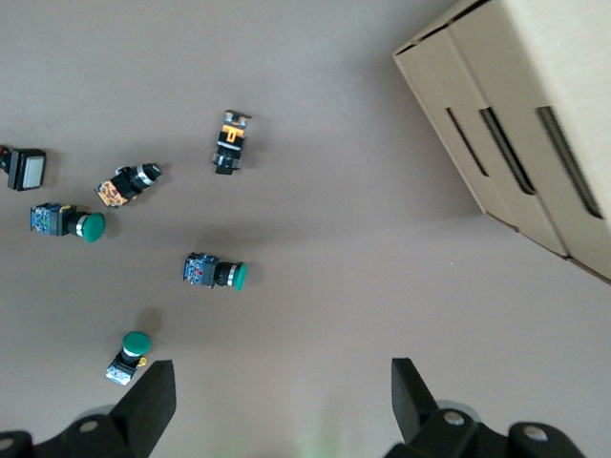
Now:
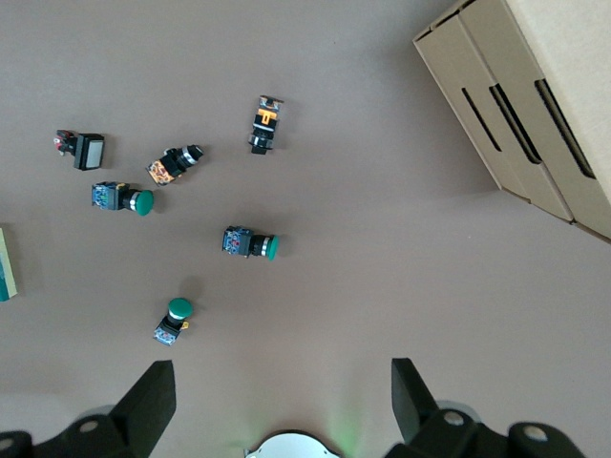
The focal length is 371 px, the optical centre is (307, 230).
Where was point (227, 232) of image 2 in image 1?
[189, 260]
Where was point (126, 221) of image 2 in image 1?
[72, 248]
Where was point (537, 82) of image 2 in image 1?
[539, 109]
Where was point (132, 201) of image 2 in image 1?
[78, 226]
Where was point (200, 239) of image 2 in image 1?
[159, 266]
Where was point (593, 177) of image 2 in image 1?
[600, 217]
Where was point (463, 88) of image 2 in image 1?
[448, 108]
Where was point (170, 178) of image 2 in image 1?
[123, 201]
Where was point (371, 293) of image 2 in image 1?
[348, 323]
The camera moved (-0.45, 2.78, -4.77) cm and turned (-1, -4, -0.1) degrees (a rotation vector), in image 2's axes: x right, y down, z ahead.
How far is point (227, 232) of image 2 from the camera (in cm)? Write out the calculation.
In image 1: (189, 260)
Lens distortion: small
With the camera's turn undone = (189, 260) rotated by (1, 4, 0.1) degrees = (217, 253)
Disparity in y = 253 − 232 = 21 px
Pixels from centre = 253 − 230 = 23 px
Depth = (focal length × move down − pixels from centre × move ahead) ÷ disparity = (371 × 2.78 − 23 × (-4.77)) ÷ 21 = (1031.38 − (-109.71)) ÷ 21 = 1141.09 ÷ 21 = 54.3 cm
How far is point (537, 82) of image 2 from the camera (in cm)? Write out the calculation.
In image 1: (539, 109)
Lens distortion: small
With the camera's turn undone = (539, 109) rotated by (1, 4, 0.1) degrees = (579, 96)
Disparity in x = 579 − 537 = 42 px
Pixels from centre = 579 − 307 = 272 px
Depth = (focal length × move right − pixels from centre × move ahead) ÷ disparity = (371 × (-0.45) − 272 × (-4.77)) ÷ 42 = (-166.95 − (-1297.44)) ÷ 42 = 1130.49 ÷ 42 = 26.9 cm
